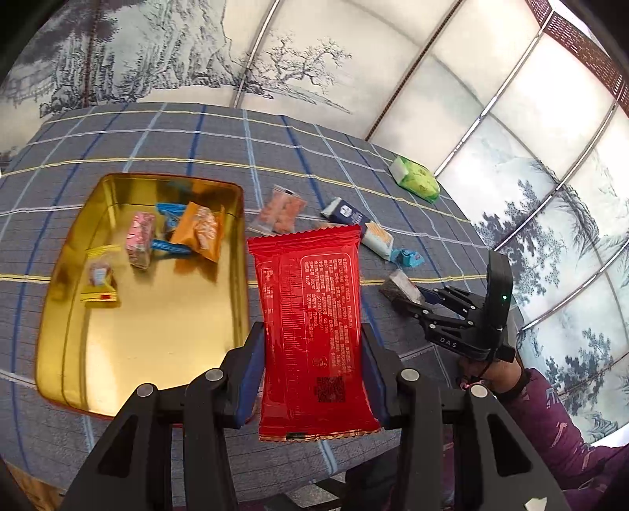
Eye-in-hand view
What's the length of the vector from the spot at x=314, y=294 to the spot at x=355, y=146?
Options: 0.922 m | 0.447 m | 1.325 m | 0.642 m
0.642 m
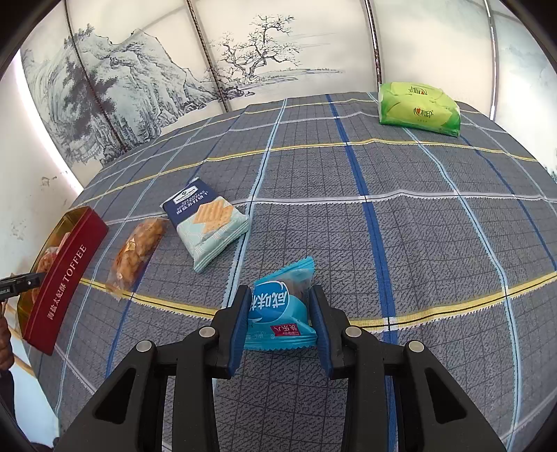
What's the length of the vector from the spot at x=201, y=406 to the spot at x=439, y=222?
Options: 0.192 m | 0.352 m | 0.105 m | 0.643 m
0.192 m
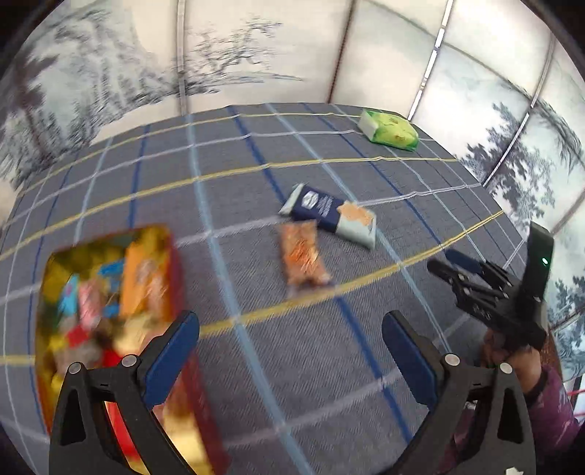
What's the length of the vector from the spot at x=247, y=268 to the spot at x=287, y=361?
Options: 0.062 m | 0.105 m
0.105 m
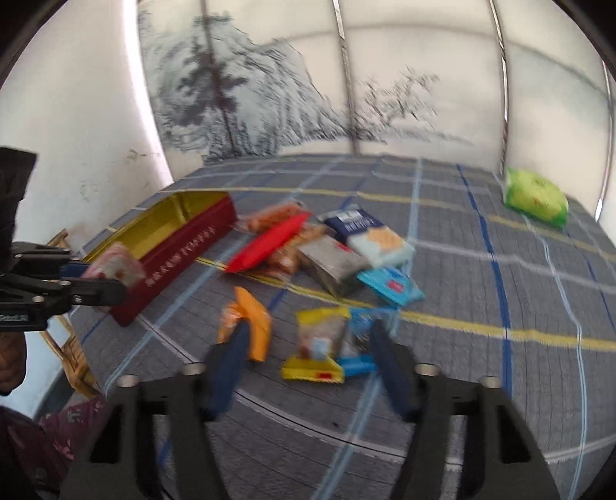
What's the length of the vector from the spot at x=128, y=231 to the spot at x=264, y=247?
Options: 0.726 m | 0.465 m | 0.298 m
0.298 m
